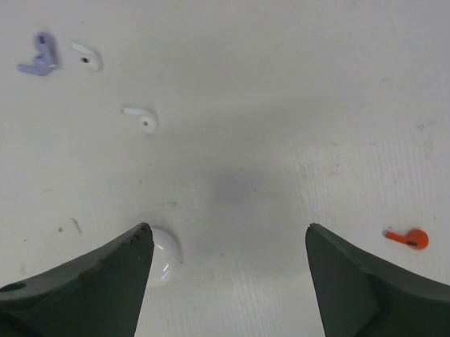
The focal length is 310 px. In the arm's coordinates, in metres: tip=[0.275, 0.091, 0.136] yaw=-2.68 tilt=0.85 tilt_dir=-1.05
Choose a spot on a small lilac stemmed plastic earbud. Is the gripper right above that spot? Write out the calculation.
Small lilac stemmed plastic earbud: at (44, 63)
Going straight down, the gripper lands at: (240, 209)
Offset right in the picture ≈ -0.162 m
Offset up in the picture ≈ 0.122 m
Picture right, in the arm's axes = (cos(yaw), sin(yaw)) = (cos(-2.68), sin(-2.68)) = (-0.895, -0.445)
Picture up, in the arm's axes = (-sin(yaw), cos(yaw)) = (0.445, -0.895)
Move = offset right × picture right + offset up × picture up = -0.162 × (-0.895, -0.445) + 0.122 × (0.445, -0.895) = (0.199, -0.037) m
Target = tip + move = (0.275, 0.091) + (0.199, -0.037) = (0.474, 0.054) m
Distance to move = √(0.199² + (-0.037)²) = 0.202 m
Lined up (within 0.02 m)? 0.202 ≥ 0.02, so no
